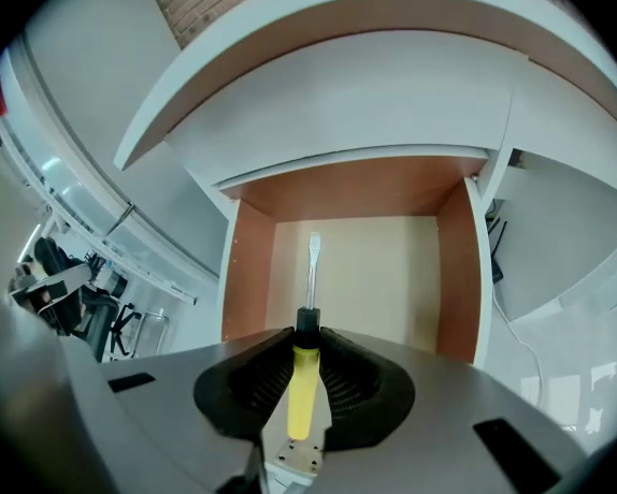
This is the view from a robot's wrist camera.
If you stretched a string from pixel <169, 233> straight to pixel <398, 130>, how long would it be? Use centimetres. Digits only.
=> 54.3
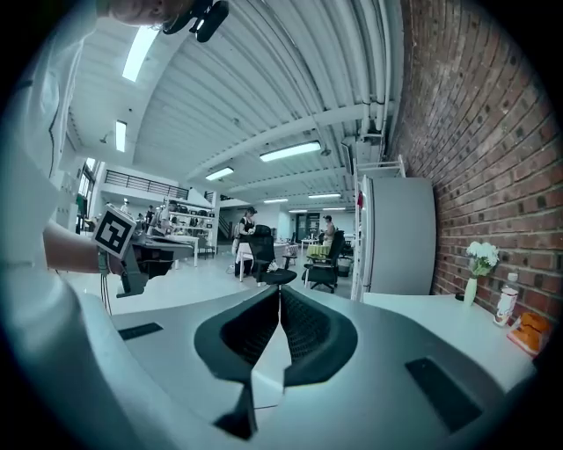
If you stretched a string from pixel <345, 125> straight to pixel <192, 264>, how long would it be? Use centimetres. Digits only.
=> 485.6
